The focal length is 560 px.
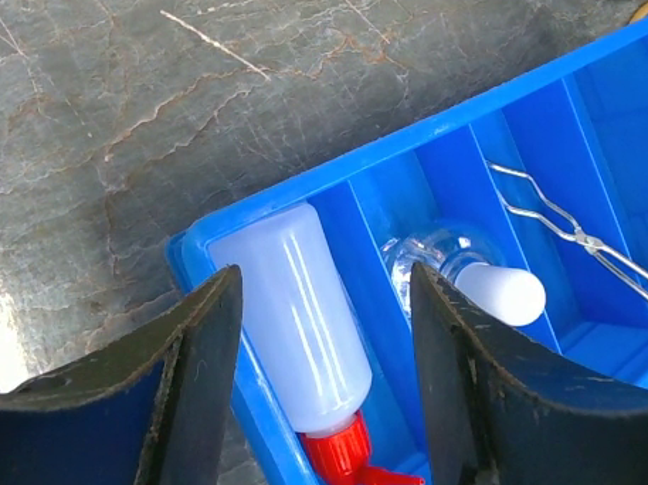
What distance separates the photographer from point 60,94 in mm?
277

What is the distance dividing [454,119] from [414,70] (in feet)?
0.360

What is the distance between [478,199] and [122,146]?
20.0cm

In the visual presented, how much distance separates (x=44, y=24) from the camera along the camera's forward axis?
0.274 meters

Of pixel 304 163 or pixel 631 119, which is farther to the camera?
pixel 631 119

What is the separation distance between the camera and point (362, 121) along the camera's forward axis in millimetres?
347

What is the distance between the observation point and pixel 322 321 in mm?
269

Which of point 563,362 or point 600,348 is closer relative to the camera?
point 563,362

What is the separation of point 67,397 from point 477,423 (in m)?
0.056

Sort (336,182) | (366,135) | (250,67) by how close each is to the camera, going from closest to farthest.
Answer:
(336,182)
(250,67)
(366,135)

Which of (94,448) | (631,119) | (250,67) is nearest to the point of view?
(94,448)

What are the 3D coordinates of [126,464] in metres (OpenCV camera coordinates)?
(-0.023, 0.026, 0.068)

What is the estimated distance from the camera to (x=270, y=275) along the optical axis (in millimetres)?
260

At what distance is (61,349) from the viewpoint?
277 mm

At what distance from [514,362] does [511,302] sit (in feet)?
0.598

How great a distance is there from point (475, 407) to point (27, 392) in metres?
0.061

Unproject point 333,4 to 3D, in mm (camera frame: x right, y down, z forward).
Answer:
(6, -150, 340)

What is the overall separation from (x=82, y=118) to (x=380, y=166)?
0.563 ft

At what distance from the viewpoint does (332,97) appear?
339mm

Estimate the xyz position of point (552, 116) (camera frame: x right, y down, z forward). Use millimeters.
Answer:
(148, -81, 351)

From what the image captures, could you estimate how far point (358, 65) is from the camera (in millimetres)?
346

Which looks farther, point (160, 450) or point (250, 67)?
point (250, 67)

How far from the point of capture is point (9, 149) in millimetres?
268
